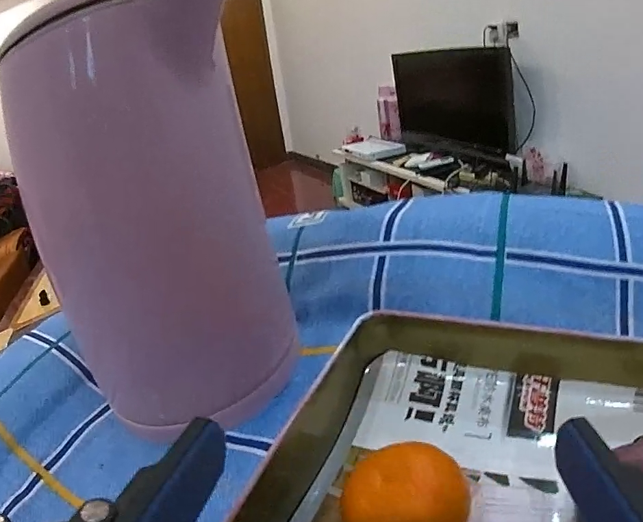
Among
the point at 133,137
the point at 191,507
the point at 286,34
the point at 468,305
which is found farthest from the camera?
the point at 286,34

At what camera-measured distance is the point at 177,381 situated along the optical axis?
0.644ft

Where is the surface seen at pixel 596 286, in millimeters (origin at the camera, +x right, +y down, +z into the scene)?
(158, 12, 206)

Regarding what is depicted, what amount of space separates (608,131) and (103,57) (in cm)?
152.2

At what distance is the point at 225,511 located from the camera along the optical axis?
16.2 centimetres

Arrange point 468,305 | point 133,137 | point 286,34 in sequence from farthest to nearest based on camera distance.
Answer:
point 286,34 > point 468,305 > point 133,137

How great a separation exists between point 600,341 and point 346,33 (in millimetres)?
2950

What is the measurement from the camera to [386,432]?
0.185m

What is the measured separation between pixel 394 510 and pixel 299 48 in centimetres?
382.7

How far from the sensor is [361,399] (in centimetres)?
20.2

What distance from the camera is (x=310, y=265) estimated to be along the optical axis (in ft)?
1.012

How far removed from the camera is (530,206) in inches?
10.04

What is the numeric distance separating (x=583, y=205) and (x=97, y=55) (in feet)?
0.951

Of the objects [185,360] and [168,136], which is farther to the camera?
[185,360]

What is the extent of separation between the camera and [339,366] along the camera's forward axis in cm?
18.0

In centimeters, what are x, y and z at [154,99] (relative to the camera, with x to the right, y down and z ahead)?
(-7.1, -6.7, 15.5)

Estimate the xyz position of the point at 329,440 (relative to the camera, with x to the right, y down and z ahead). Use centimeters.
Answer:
(0.2, 8.1, 17.9)

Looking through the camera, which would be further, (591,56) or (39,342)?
(591,56)

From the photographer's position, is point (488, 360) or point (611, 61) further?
point (611, 61)

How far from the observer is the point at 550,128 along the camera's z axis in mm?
1401

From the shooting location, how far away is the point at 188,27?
0.153 m

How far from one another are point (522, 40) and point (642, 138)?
634 mm

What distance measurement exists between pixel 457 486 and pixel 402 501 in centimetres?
2.0
